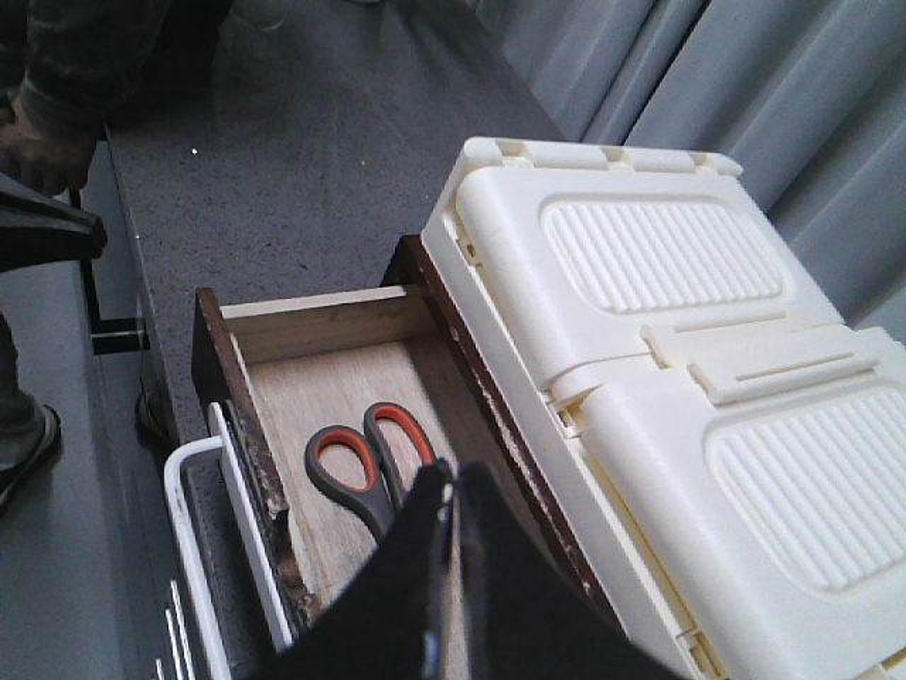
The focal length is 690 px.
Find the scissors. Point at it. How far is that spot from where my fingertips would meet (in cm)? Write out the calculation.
Where the fingertips would meet: at (462, 513), depth ≈ 11.7 cm
Scissors: at (375, 502), depth ≈ 39.4 cm
Ahead = object depth - fingertip depth = 39.4 - 11.7 = 27.7 cm
Right of the fingertips ≈ -4.8 cm
Down from the fingertips ≈ 6.9 cm
Straight-line distance = √(ahead² + right² + down²) = √(27.7² + (-4.8)² + 6.9²) = 28.9 cm
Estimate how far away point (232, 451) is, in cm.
34.4
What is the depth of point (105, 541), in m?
1.25
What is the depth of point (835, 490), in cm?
31.8
